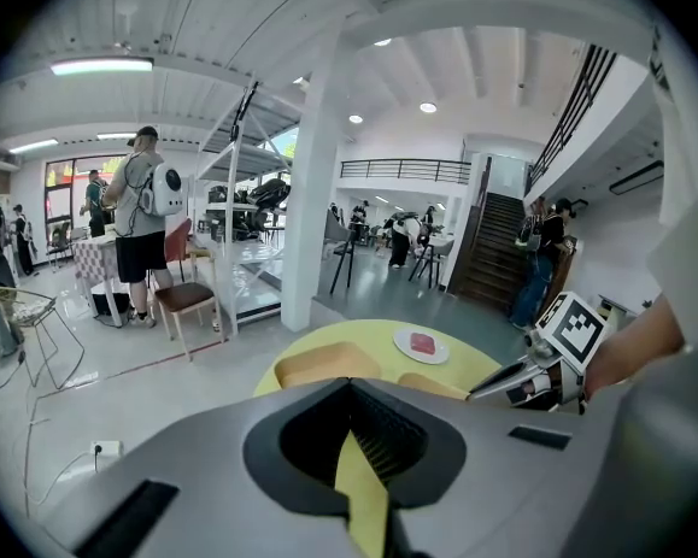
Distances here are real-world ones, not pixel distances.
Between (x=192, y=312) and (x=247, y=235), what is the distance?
3.335ft

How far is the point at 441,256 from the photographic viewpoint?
105.08 inches

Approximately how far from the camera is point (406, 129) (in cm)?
510.3

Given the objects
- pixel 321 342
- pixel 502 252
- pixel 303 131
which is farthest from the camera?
pixel 502 252

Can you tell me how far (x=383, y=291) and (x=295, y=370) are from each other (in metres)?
1.814

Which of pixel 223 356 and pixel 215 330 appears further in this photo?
pixel 215 330

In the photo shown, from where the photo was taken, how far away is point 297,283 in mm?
1375

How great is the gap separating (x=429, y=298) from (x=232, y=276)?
2002 millimetres

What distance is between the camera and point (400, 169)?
5.547 meters

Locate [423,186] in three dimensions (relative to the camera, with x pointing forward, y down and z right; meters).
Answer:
(5.330, -3.046, 2.415)

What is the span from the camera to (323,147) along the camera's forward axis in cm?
113.6

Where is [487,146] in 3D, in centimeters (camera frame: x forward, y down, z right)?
(425.9, -434.0, 442.8)

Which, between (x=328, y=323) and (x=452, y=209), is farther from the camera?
(x=452, y=209)

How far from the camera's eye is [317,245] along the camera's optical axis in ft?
4.637

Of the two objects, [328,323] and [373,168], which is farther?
[373,168]

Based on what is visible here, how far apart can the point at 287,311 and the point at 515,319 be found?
261.1 centimetres

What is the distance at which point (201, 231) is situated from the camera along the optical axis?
1995mm

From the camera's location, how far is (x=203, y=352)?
3.366 feet

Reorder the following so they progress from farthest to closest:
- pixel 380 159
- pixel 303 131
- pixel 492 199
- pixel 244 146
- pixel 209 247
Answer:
pixel 380 159, pixel 492 199, pixel 209 247, pixel 303 131, pixel 244 146

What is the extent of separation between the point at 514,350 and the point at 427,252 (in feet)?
5.432

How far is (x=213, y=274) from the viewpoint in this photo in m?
1.049

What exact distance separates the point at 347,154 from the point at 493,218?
5.767m

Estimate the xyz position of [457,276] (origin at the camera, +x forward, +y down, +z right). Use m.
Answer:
(2.260, -0.042, 1.480)
